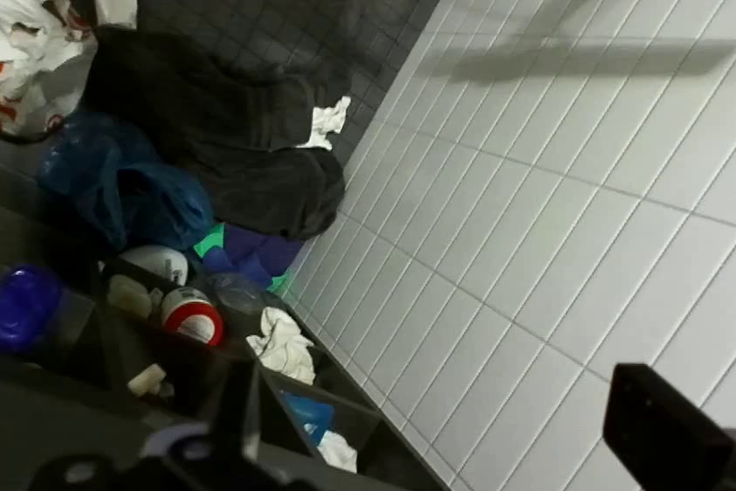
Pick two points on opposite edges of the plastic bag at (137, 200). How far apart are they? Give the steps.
Actual size ≈ 33.4 cm
Edges: (61, 132), (190, 247)
Size in the image = sqrt((190 - 61)^2 + (247 - 132)^2) = 173 px
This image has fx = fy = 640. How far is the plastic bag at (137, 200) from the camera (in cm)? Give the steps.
Depth = focal length * actual size / size in the image = 640 * 33.4 / 173 = 123.6 cm
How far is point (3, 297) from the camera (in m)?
0.76
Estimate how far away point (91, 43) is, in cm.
117.1
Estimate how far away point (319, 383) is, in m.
1.27
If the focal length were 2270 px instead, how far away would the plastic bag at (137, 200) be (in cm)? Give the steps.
Depth = focal length * actual size / size in the image = 2270 * 33.4 / 173 = 438.3 cm
